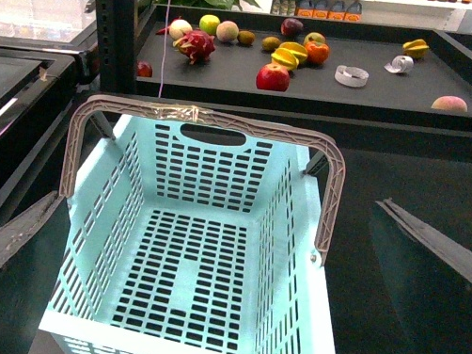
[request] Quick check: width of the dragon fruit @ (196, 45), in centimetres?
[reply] Measured across, the dragon fruit @ (196, 45) comes to 10.5 centimetres.
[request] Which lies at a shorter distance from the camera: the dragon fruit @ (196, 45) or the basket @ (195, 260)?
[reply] Weighing the dragon fruit @ (196, 45) against the basket @ (195, 260) for camera distance, the nearer is the basket.
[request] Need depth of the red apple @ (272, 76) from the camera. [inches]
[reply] The camera sees the red apple @ (272, 76) at a depth of 43.6 inches.
